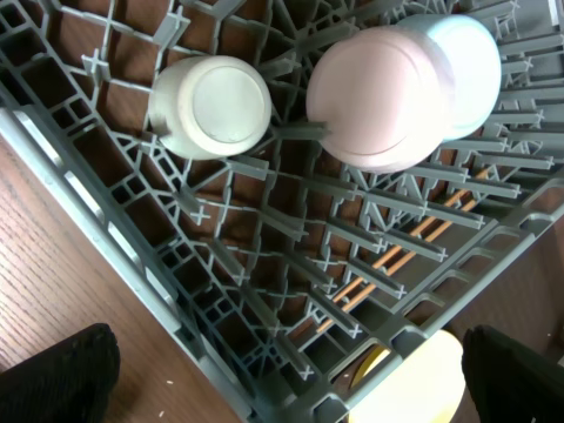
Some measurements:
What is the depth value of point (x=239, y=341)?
about 14.9 inches

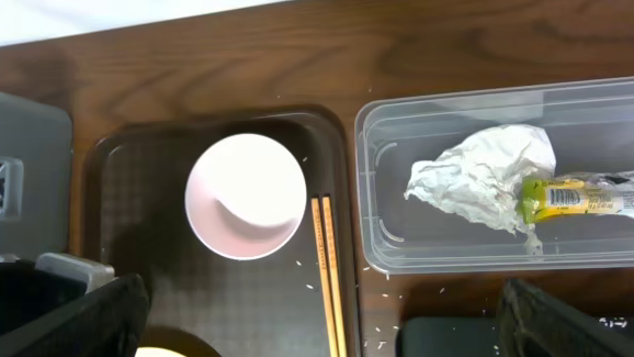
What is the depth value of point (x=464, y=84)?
about 14.8 inches

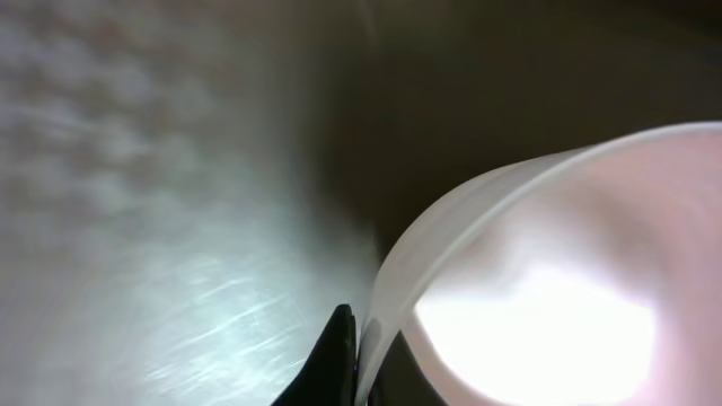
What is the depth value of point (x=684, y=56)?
about 4.6 inches

